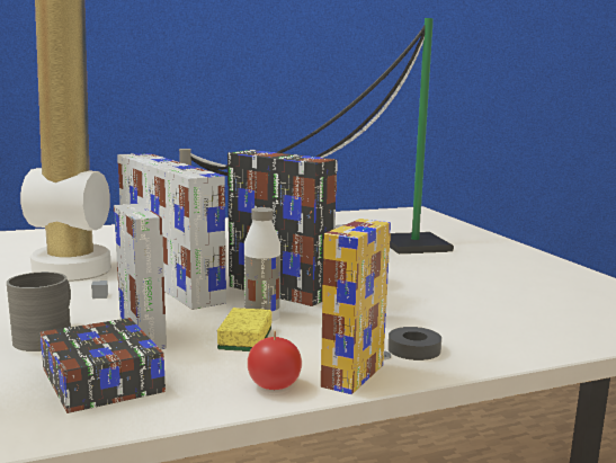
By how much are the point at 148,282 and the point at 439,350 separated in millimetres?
374

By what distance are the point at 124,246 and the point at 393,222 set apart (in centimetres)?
87.5

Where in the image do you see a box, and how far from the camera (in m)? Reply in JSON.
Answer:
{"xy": [101, 364], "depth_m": 0.740}

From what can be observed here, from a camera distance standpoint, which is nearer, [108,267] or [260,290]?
[260,290]

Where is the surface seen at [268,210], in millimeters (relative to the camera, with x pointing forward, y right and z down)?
(987, -54, -29)

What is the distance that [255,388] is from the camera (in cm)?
79.6

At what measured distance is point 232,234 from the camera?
3.716 ft

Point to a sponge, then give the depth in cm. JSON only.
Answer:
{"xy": [243, 329], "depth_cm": 89.6}

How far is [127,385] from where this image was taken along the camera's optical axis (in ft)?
2.49

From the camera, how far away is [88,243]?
3.940 feet

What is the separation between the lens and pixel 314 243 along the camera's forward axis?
3.441ft

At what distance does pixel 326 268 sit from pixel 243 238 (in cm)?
37.6

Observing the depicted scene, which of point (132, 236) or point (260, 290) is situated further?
point (260, 290)

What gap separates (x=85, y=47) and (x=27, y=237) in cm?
46.9

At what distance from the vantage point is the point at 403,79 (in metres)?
1.36

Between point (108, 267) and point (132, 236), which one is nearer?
point (132, 236)

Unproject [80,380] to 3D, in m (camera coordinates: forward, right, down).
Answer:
(0.732, -0.233, 0.152)

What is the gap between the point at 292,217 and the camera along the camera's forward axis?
106.0 centimetres

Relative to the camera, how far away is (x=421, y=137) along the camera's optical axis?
4.552 ft
